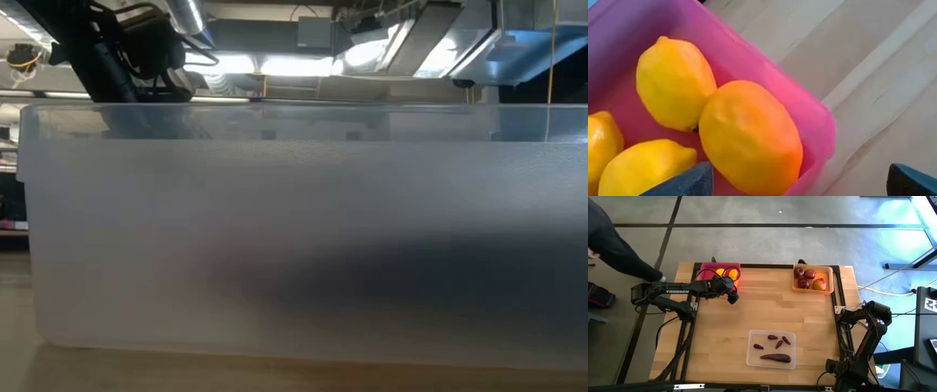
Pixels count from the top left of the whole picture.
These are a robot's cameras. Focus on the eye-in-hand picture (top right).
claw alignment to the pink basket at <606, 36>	Left by 13.2 centimetres / up by 4.0 centimetres.
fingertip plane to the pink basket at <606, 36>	13.7 centimetres.
